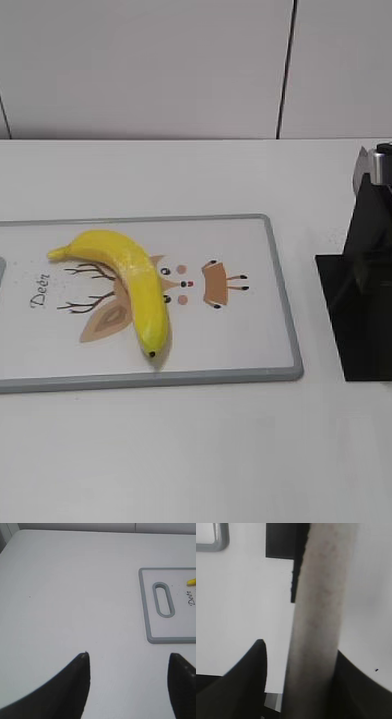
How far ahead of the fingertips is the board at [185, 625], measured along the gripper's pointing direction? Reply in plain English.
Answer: The gripper's remaining advance to be level with the board at [185, 625] is 28.3 cm.
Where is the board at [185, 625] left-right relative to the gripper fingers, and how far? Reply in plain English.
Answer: The lateral shift required before the jaws line up with the board at [185, 625] is 12.2 cm to the right.
